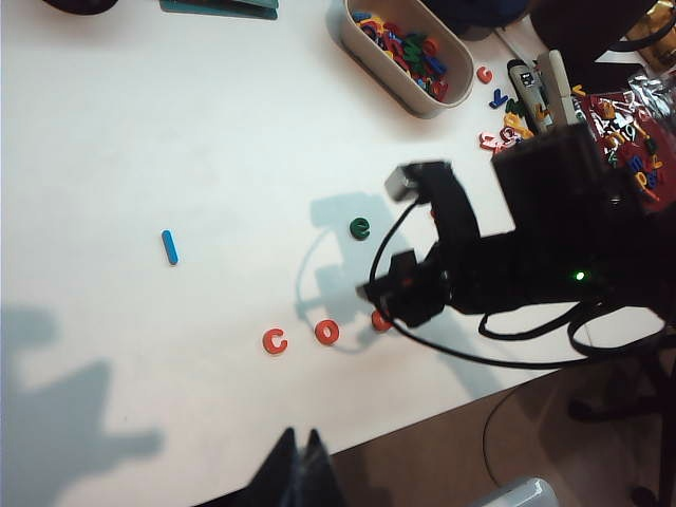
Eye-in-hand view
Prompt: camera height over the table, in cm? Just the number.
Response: 45.1

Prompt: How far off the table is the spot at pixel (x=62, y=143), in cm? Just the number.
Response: 0.0

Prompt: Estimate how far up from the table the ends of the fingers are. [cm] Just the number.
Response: 35.5

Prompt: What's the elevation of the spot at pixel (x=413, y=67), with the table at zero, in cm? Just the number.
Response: 1.8

